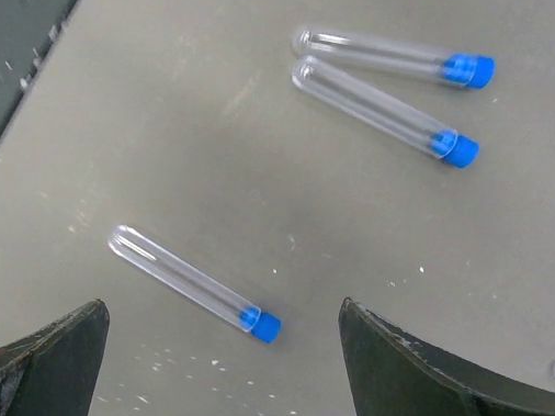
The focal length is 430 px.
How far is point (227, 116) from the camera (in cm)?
18.2
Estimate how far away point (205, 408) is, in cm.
22.1
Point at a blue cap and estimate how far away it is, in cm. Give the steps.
Location: (468, 70)
Edge pixels: (443, 67), (493, 74)
Apparent size = √((493 − 443)² + (74 − 67)²) = 50 px
Actual size ≈ 2.0 cm
Distance from the camera = focal length × actual size / apparent size = 430 × 2.0 / 50 = 17.2 cm
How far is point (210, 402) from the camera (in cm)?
22.0
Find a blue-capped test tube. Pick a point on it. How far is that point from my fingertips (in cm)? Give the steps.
Where the fingertips would meet: pixel (222, 313), depth ≈ 14.9 cm
Blue-capped test tube: pixel (129, 245), depth ≈ 19.4 cm
Ahead = object depth − fingertip depth = 19.4 − 14.9 = 4.5 cm
Right of the fingertips ≈ -4.3 cm
Down from the fingertips ≈ -2.4 cm
Distance = √(ahead² + right² + down²) = √(4.5² + (-4.3)² + (-2.4)²) = 6.7 cm
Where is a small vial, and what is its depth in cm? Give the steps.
Location: (325, 81)
Edge pixels: (294, 66), (474, 158)
Apparent size = √((474 − 294)² + (158 − 66)²) = 202 px
Actual size ≈ 8.8 cm
Distance from the camera = focal length × actual size / apparent size = 430 × 8.8 / 202 = 18.7 cm
